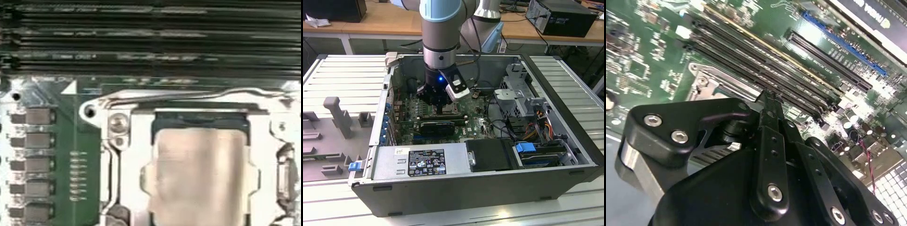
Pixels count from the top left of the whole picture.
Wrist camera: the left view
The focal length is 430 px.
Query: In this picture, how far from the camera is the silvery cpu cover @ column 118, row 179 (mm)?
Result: 181 mm
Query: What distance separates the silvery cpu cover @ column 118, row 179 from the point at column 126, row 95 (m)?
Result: 0.036 m
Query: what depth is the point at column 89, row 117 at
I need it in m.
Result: 0.186 m
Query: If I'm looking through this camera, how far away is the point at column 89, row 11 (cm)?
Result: 18.6 cm
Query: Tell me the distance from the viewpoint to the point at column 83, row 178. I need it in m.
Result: 0.184 m
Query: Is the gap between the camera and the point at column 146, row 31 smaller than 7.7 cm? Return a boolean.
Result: false
